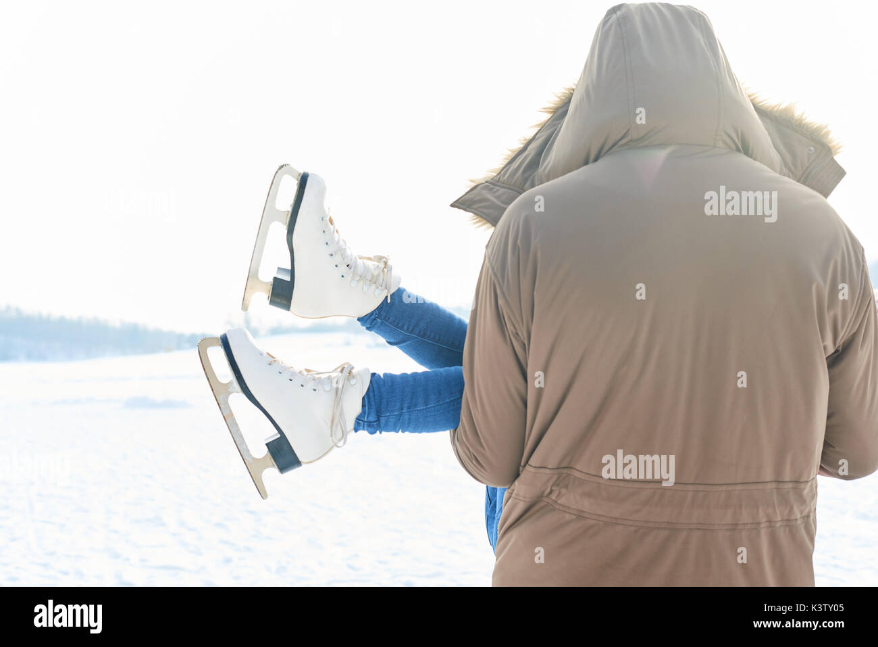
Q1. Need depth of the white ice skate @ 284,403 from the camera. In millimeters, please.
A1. ~1376 millimeters

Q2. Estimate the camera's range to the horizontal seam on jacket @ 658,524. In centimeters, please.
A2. ~103.3 centimeters

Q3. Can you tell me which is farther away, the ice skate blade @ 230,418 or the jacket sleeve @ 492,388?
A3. the ice skate blade

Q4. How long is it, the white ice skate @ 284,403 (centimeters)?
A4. ~30.0 centimeters

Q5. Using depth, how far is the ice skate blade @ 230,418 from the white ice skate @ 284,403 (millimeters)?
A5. ~103 millimeters

